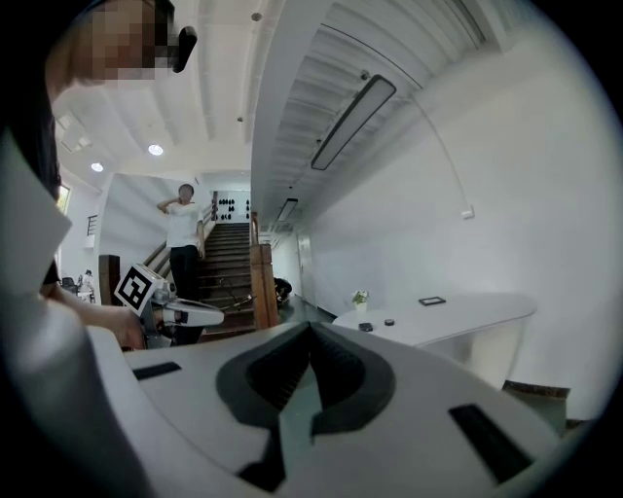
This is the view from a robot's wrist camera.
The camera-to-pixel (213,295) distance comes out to 1.9 metres.
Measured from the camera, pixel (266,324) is 1.0 metres away.
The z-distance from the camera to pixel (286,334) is 0.1 metres.
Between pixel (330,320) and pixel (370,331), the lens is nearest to pixel (370,331).
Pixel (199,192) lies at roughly 3.1 metres from the camera.
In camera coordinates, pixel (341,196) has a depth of 2.2 metres.
